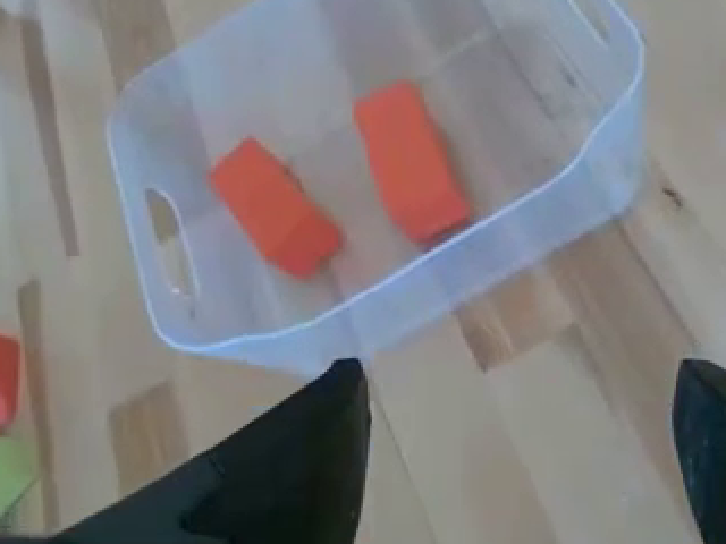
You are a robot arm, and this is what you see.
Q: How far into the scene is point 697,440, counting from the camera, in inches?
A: Depth: 3.6 in.
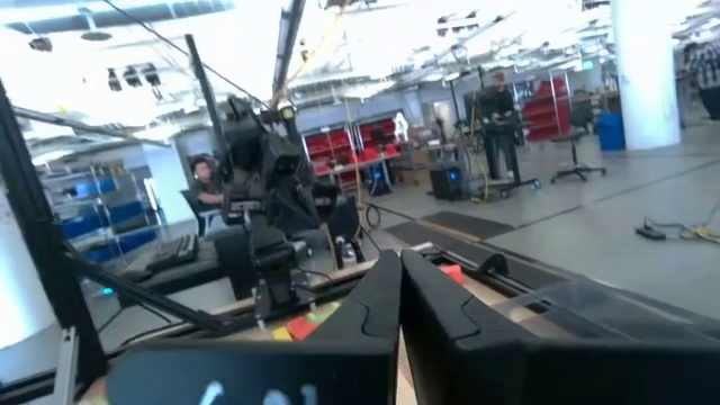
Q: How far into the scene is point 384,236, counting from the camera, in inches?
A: Depth: 180.1 in.
